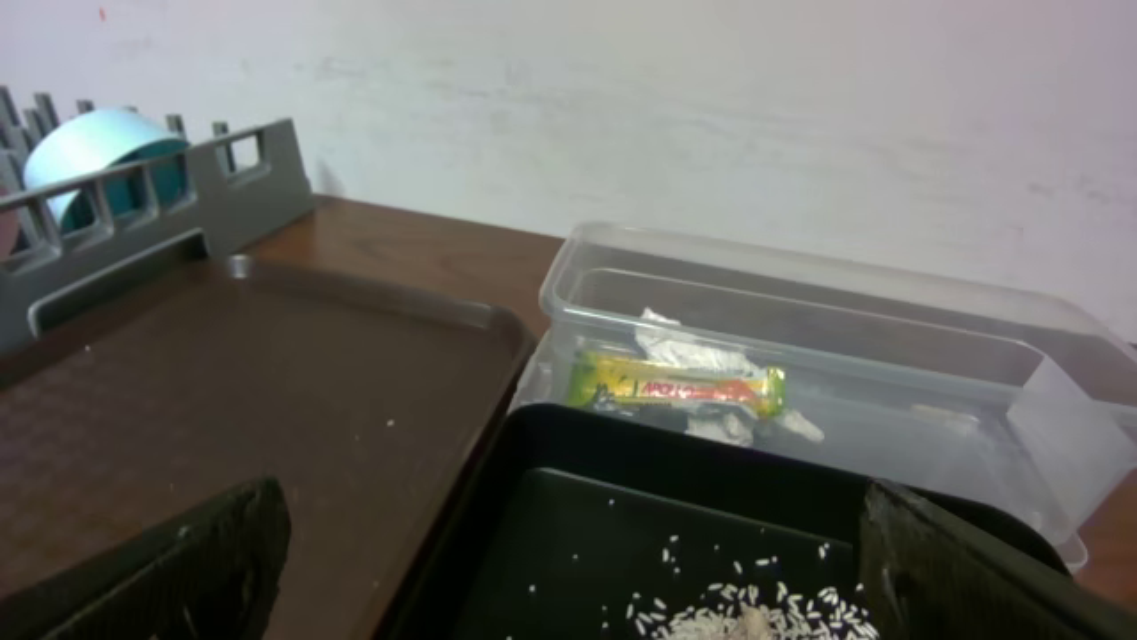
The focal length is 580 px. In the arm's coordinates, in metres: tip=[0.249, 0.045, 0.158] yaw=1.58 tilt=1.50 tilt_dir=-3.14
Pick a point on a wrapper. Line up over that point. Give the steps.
Wrapper: pixel (675, 377)
Where the gripper would land: below the image
Error right in the image: about 0.070 m
Error up in the image: about 0.207 m
Image right, in the arm's axes = (cos(yaw), sin(yaw)) = (cos(1.58), sin(1.58)) = (-0.009, 1.000)
Image up, in the arm's axes = (-sin(yaw), cos(yaw)) = (-1.000, -0.009)
Move = error right * image right + error up * image up = 0.070 * (-0.009, 1.000) + 0.207 * (-1.000, -0.009) = (-0.208, 0.068) m
Goal = tip + move = (0.249, 0.045) + (-0.208, 0.068) = (0.041, 0.113) m
Distance to move = sqrt((-0.208)^2 + 0.068^2) = 0.219 m
Lined up already (within 0.02 m)? 0.219 >= 0.02, so no
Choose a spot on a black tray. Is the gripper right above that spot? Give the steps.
Black tray: pixel (587, 480)
Where the gripper would land: below the image
Error right in the image: about 0.022 m
Error up in the image: about 0.176 m
Image right, in the arm's axes = (cos(yaw), sin(yaw)) = (cos(1.58), sin(1.58)) = (-0.009, 1.000)
Image up, in the arm's axes = (-sin(yaw), cos(yaw)) = (-1.000, -0.009)
Move = error right * image right + error up * image up = 0.022 * (-0.009, 1.000) + 0.176 * (-1.000, -0.009) = (-0.176, 0.020) m
Goal = tip + move = (0.249, 0.045) + (-0.176, 0.020) = (0.073, 0.065) m
Distance to move = sqrt((-0.176)^2 + 0.020^2) = 0.177 m
Lined up (within 0.02 m)? 0.177 >= 0.02, so no
